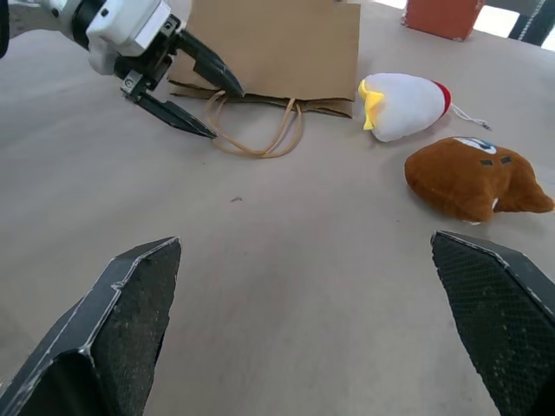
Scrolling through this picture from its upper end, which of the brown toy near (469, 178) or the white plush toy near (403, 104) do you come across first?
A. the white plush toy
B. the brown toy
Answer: A
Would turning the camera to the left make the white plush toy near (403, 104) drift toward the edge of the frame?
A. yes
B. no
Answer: A
